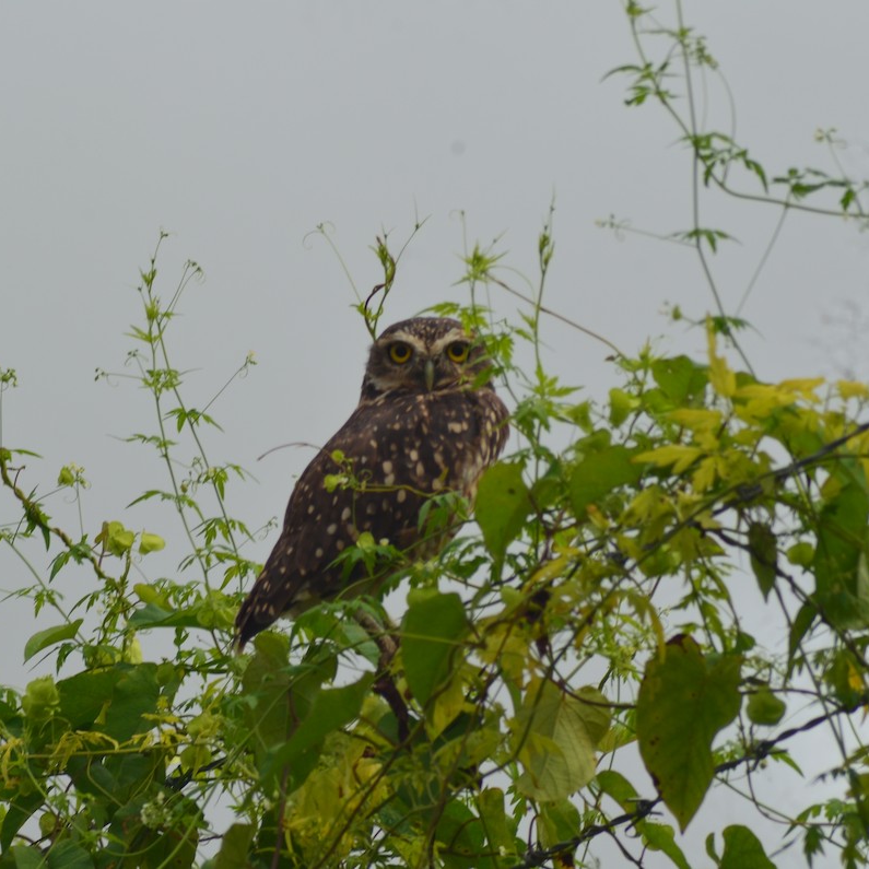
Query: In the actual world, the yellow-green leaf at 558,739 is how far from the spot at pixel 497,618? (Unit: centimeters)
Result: 12.8 centimeters.
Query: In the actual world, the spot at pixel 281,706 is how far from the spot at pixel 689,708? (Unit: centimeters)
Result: 25.7 centimeters.
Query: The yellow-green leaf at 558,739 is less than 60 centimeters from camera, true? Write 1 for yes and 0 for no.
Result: 0
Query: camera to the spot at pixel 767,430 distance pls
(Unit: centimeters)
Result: 108.8 centimeters.
